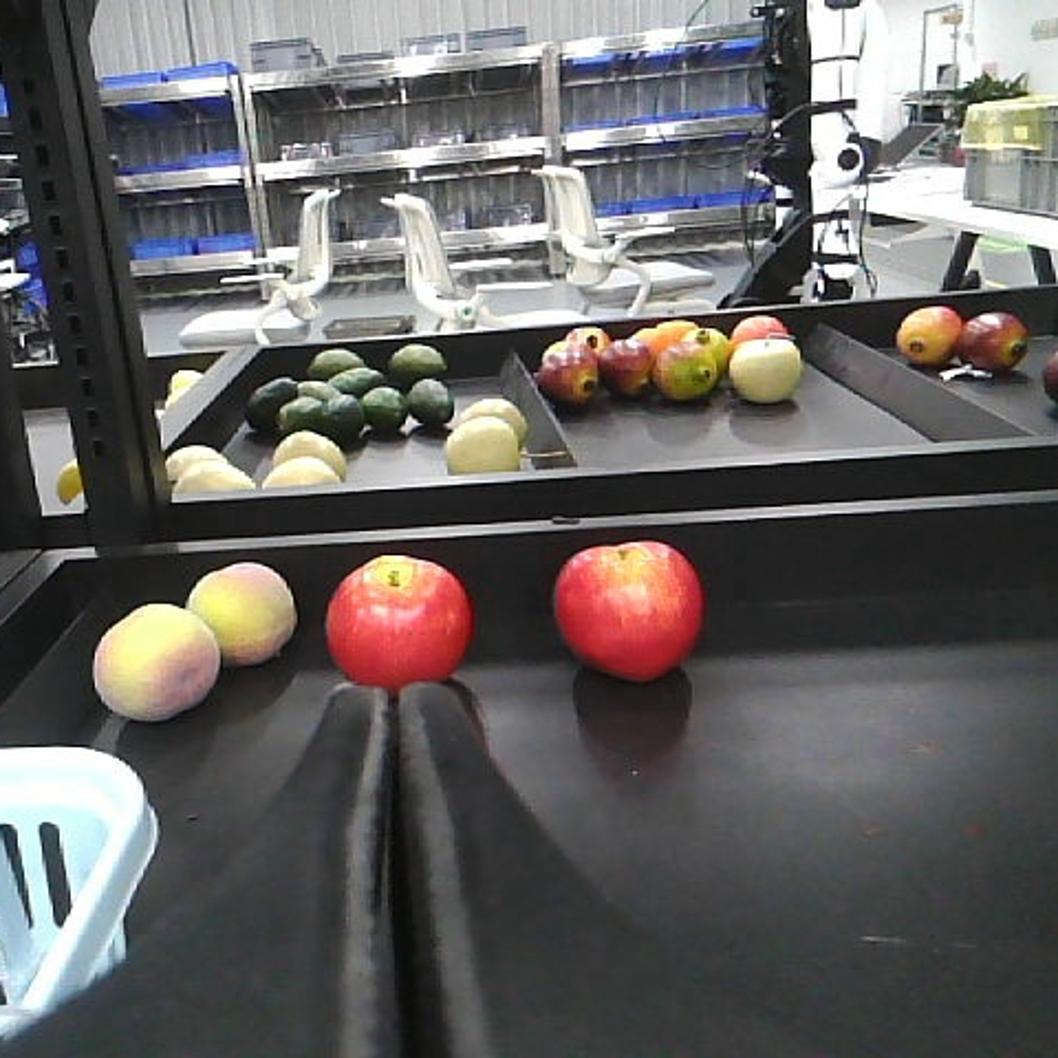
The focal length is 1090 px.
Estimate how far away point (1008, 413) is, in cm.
120.5
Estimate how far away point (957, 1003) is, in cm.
45.0
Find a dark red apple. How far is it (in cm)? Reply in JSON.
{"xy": [995, 336], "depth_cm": 133.0}
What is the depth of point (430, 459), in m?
1.238
